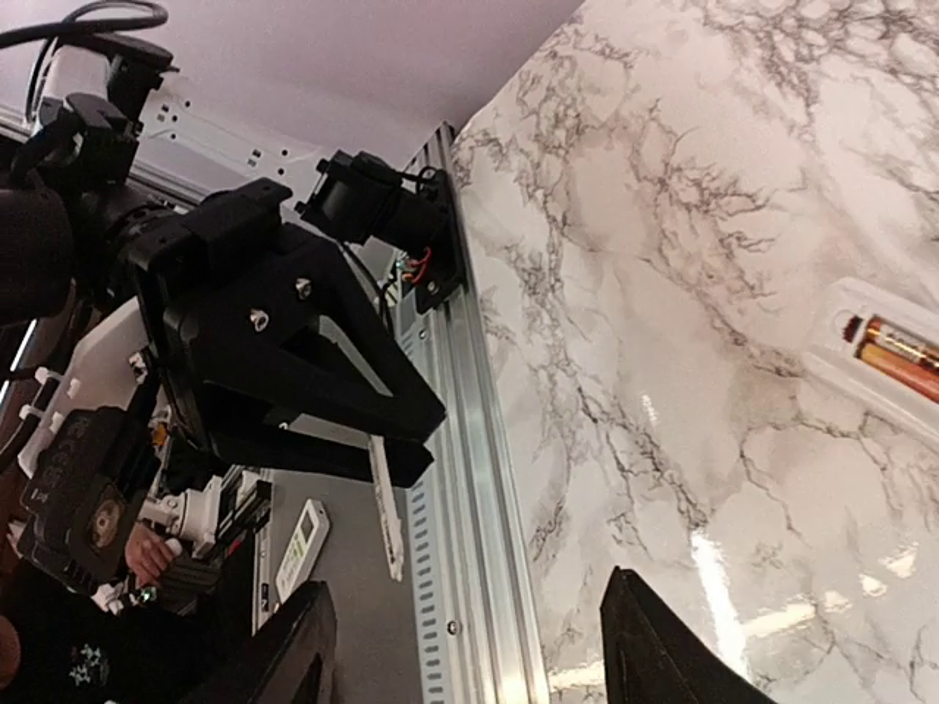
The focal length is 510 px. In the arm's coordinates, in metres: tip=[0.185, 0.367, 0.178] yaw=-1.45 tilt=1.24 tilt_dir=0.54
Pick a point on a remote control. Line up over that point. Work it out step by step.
Remote control: pixel (850, 379)
Going straight down, the gripper lands at: (752, 591)
Gap right in the image: about 0.072 m
Gap up in the image: about 0.078 m
Image right, in the arm's axes = (cos(yaw), sin(yaw)) = (cos(-1.45), sin(-1.45)) = (0.121, -0.993)
Image up, in the arm's axes = (-sin(yaw), cos(yaw)) = (0.993, 0.121)
Move = gap right * image right + gap up * image up = 0.072 * (0.121, -0.993) + 0.078 * (0.993, 0.121) = (0.086, -0.062) m
Target = tip + move = (0.185, 0.367) + (0.086, -0.062) = (0.271, 0.305) m
Length of the move = sqrt(0.086^2 + (-0.062)^2) = 0.106 m
Lined up before the move (within 0.02 m)? 0.106 >= 0.02, so no
